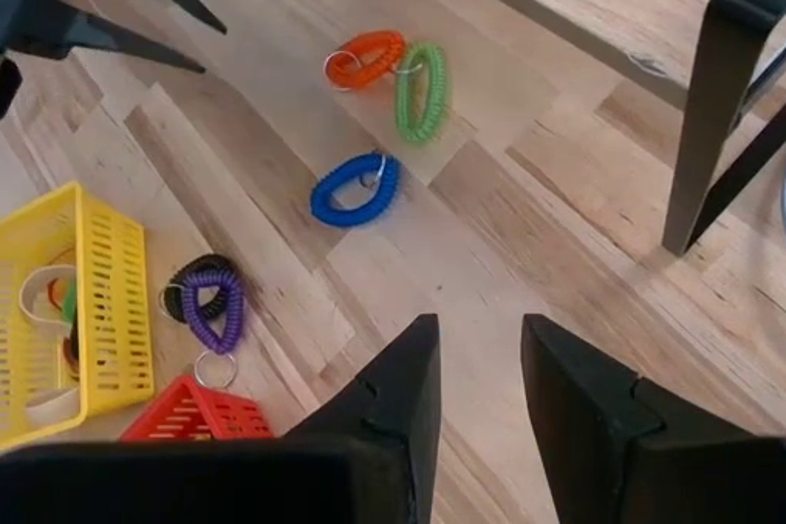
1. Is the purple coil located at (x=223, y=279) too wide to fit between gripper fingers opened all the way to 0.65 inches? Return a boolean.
true
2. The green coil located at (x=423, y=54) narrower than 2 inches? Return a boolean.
true
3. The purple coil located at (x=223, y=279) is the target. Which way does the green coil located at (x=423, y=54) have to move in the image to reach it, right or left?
left
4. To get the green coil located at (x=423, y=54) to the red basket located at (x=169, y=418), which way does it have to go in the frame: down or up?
down
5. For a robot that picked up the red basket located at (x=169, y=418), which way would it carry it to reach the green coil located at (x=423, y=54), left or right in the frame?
right
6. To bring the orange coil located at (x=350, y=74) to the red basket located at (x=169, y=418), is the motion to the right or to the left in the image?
left
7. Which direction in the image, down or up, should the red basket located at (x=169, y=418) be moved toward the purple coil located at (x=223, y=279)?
up
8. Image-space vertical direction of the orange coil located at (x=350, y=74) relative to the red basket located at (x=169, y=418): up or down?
up
